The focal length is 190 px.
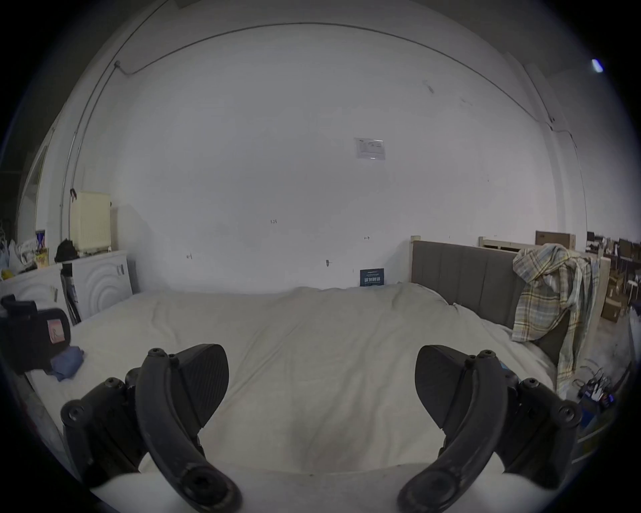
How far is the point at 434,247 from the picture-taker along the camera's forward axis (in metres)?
0.95

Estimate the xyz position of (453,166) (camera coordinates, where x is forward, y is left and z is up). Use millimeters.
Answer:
(1245, -1139, 769)

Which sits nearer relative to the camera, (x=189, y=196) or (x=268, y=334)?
(x=268, y=334)

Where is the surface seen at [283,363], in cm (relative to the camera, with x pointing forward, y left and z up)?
(49.8, 10.8, -31.7)

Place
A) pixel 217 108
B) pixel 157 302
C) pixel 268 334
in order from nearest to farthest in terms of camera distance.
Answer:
pixel 268 334
pixel 157 302
pixel 217 108

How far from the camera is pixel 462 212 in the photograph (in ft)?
4.26

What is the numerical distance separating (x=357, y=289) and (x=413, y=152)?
1125 millimetres

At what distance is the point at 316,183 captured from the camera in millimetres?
1182

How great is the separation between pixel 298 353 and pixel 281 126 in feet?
4.43

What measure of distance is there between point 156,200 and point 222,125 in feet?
2.52

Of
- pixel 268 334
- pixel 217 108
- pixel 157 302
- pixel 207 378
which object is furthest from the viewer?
pixel 217 108

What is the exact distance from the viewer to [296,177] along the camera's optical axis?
3.825 feet

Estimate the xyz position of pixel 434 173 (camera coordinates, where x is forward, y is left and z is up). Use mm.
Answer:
(1239, -905, 657)

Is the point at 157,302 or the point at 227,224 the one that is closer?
the point at 157,302

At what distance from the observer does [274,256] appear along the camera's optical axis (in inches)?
47.73

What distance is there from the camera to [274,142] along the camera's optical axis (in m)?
1.12

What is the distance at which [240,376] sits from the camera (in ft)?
1.40

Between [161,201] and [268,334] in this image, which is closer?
[268,334]

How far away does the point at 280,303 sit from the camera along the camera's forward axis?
97.2 cm

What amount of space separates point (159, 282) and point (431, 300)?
1877 millimetres

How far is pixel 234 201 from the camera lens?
3.760 ft

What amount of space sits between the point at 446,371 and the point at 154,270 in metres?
1.75

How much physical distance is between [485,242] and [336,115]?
1.67 metres
